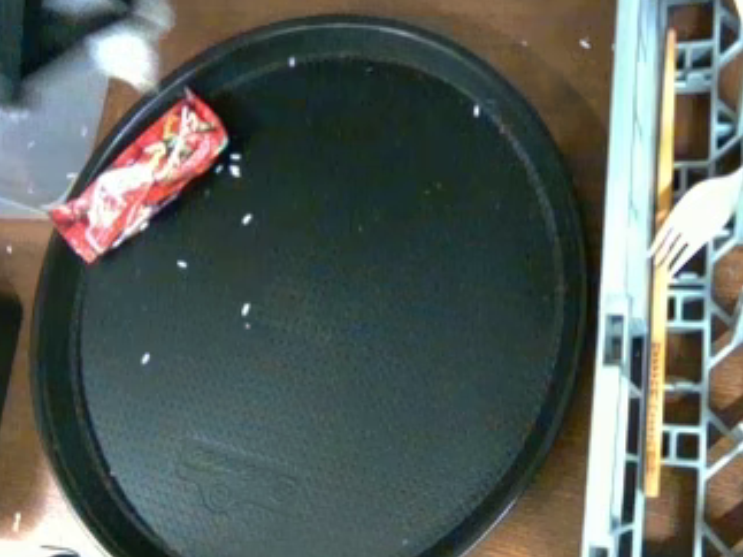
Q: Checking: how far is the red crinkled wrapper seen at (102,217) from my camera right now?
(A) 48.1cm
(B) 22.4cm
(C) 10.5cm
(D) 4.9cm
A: (A)
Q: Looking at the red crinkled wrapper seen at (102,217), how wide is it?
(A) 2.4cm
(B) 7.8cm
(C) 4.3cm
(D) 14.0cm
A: (C)
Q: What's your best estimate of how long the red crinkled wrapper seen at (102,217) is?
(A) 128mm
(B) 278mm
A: (A)
